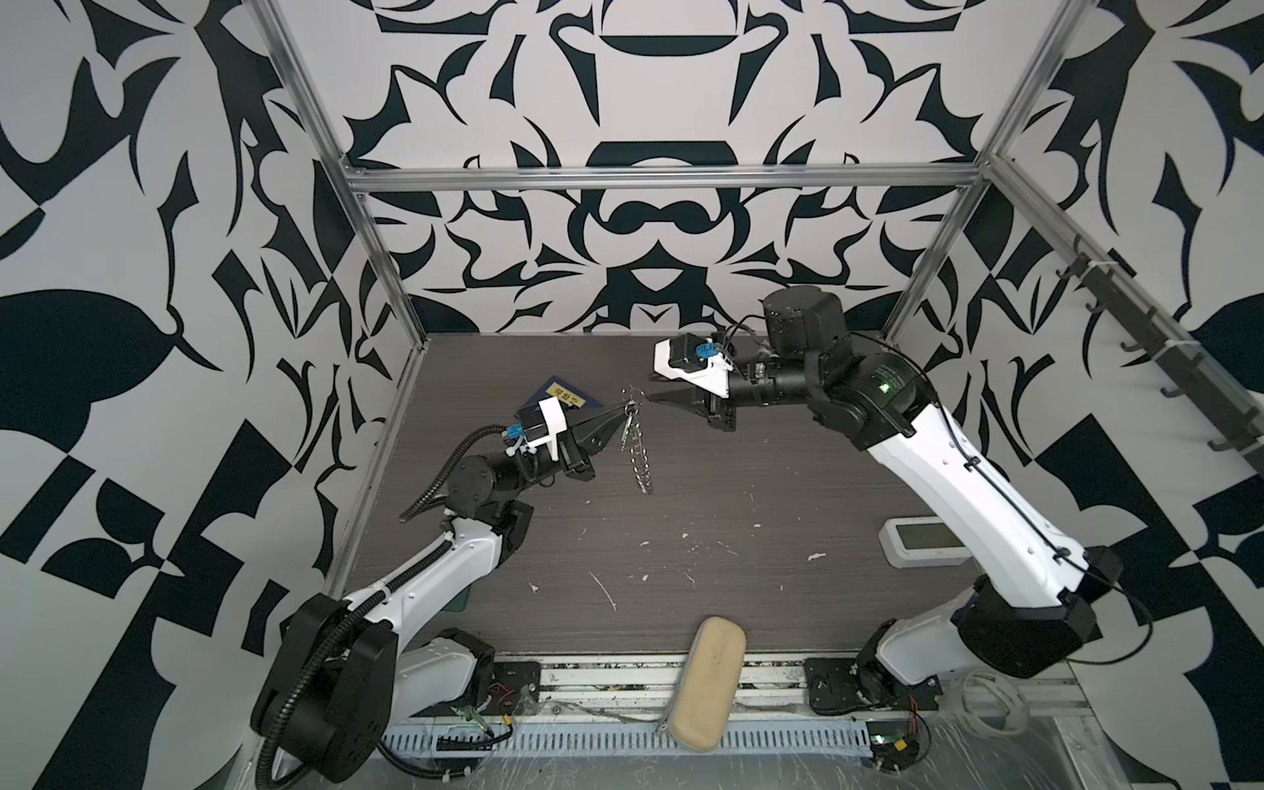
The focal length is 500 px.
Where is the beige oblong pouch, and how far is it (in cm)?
(706, 686), 72.9 cm
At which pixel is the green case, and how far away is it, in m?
(457, 604), 0.826 m
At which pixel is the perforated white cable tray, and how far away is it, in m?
(457, 738), 0.740 m
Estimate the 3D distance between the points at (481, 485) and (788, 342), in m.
0.354
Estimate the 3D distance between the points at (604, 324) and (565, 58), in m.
0.577
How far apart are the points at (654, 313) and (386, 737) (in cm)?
93.9
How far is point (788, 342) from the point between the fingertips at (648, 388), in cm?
18.6
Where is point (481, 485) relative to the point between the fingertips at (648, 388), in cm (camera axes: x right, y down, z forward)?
-18.3, 10.6, -5.7
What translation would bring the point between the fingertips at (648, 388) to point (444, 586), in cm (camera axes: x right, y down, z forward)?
-21.5, 20.7, -8.2
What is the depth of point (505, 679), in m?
0.756
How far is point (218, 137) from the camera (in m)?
0.693
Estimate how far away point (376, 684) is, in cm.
42.4
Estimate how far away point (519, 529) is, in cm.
62.4
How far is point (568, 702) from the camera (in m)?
0.745
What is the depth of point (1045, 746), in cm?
70.9
